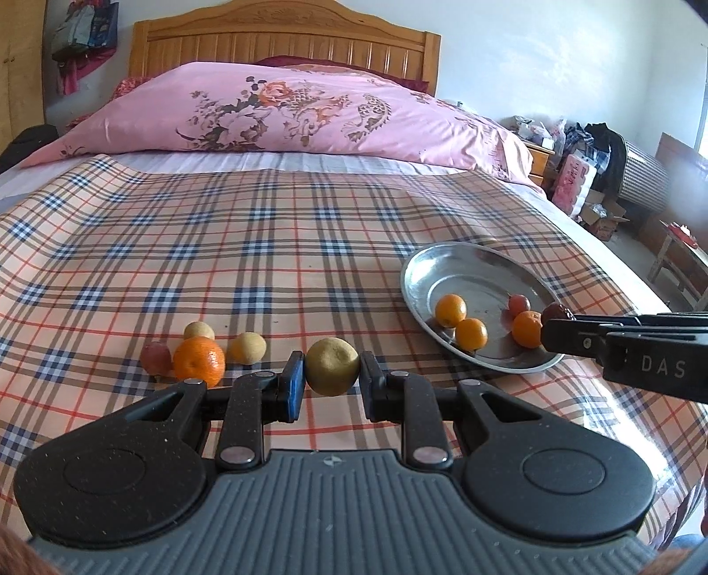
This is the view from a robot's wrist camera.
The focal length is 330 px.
- How far from the point at 119,277 is the point at 314,241?
a: 49.9 cm
b: 25.5 cm
c: 13.0 cm
- b
- For my depth test, please say which of the point at 143,136 and the point at 440,300 is the farther object.
a: the point at 440,300
b: the point at 143,136
- b
- Which is nearer in depth, the point at 344,326 or the point at 582,188?
a: the point at 582,188
b: the point at 344,326
- b
- Tell me how far into the scene the point at 314,241 sits, measured from the camera.
a: 89.3 cm
b: 43.1 cm
c: 10.0 cm
d: 20.8 cm
- b
- Pick the farther one: the point at 119,277 or the point at 82,144.
a: the point at 119,277
b: the point at 82,144
- b
- Checking: how far is the point at 344,326 from the point at 82,144?
a: 93.5 cm
b: 45.5 cm
c: 192.4 cm
- a
